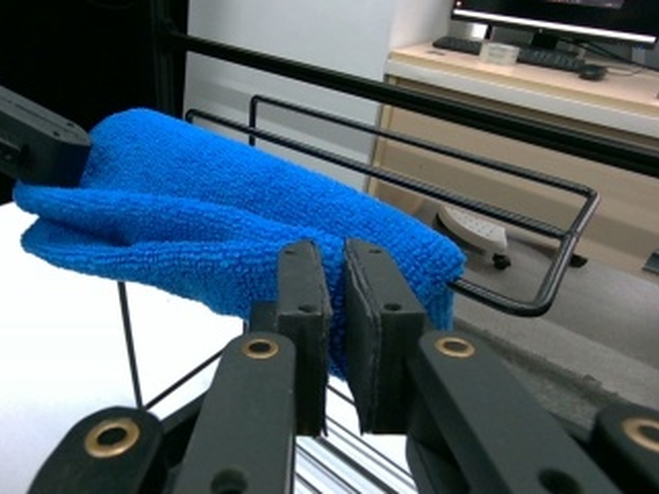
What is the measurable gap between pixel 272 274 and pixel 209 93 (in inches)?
73.09

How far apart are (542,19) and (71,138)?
5.469 ft

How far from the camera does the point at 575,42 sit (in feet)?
4.83

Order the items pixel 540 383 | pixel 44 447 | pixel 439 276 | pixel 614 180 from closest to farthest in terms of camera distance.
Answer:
pixel 439 276, pixel 44 447, pixel 614 180, pixel 540 383

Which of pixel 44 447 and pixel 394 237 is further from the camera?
pixel 44 447

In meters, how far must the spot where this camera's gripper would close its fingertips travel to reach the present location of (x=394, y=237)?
0.02

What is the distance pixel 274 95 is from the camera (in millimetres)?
1617

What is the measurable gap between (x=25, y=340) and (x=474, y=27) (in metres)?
1.77

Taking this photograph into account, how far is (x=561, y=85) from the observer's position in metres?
1.17

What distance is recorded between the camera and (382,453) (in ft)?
1.23

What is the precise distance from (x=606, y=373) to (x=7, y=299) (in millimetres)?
1513

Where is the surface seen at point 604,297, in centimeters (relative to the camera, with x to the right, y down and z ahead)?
(99.0, 18.3, 170.8)

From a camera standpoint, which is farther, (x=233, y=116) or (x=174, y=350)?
(x=233, y=116)

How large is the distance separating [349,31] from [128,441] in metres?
1.48

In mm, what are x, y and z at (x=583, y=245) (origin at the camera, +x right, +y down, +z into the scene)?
(687, -3, 1277)

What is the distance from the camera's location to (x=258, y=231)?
125 millimetres

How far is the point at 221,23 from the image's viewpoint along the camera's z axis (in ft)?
5.30

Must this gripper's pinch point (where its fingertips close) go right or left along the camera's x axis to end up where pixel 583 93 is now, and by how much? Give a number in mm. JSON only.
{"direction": "right", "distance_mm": 614}

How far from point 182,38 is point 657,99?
1.30 meters

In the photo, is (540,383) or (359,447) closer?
(359,447)

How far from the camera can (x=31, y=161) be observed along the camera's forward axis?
15.5 centimetres

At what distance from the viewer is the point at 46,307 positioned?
1.477 feet

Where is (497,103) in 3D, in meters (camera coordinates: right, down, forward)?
(0.438, -0.378, 1.220)

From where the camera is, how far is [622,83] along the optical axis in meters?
1.24

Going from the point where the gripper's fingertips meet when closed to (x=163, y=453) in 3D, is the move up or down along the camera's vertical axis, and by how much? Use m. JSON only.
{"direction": "down", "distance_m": 0.016}

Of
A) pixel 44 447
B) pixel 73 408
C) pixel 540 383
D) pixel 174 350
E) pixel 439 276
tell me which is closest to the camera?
pixel 439 276

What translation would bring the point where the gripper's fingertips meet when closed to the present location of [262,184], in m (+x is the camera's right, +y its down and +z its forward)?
(-0.022, -0.030, 0.042)
